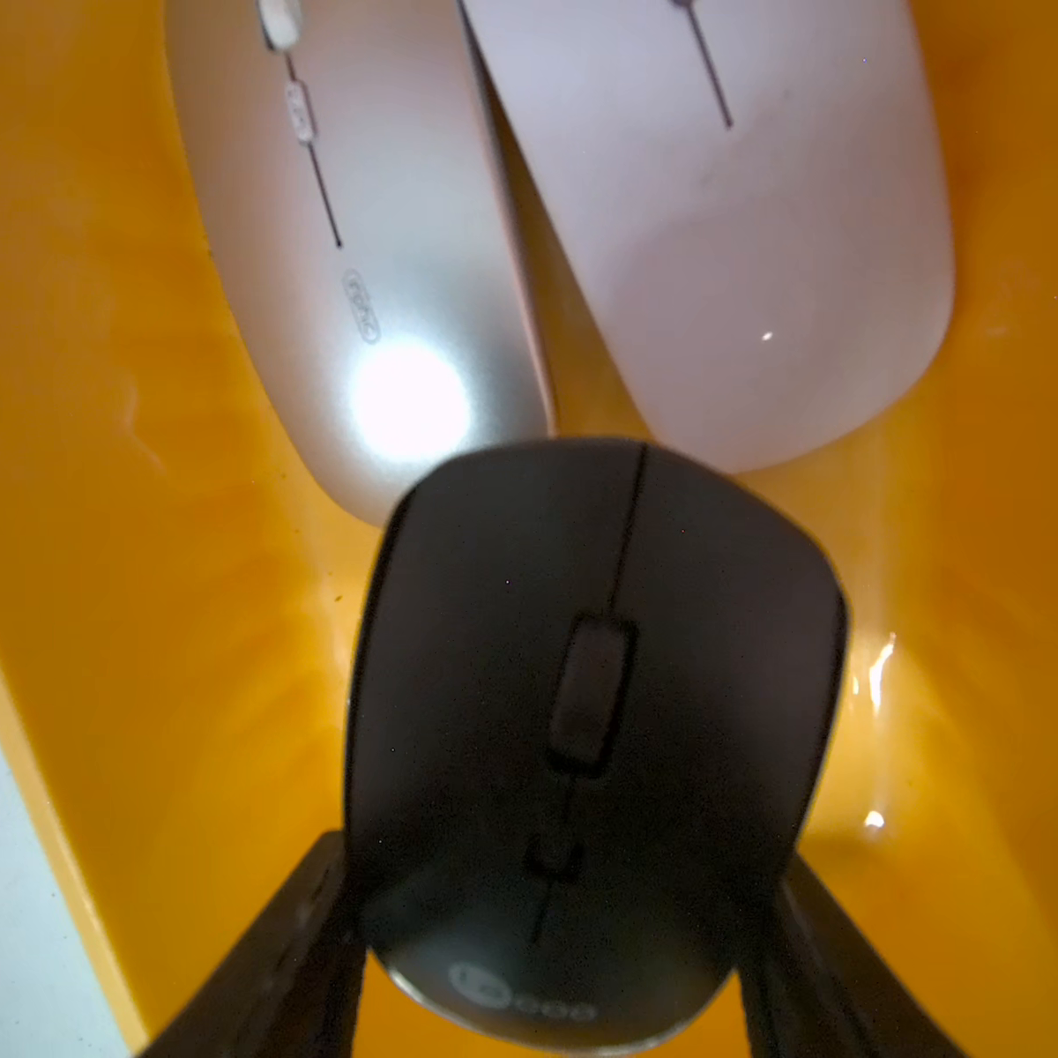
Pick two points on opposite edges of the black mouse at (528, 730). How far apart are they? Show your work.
Real size ≈ 6.0 cm
Endpoints: (351, 686), (808, 800)
Size in the image = sqrt((808 - 351)^2 + (800 - 686)^2) = 471 px
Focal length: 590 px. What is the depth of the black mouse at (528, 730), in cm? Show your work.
Distance = focal length * real size / size in the image = 590 * 6.0 / 471 = 7.5 cm
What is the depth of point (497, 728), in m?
0.076
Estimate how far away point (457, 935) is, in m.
0.081
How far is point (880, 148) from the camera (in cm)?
9.1
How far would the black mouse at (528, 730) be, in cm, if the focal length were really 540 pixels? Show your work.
Distance = focal length * real size / size in the image = 540 * 6.0 / 471 = 6.9 cm
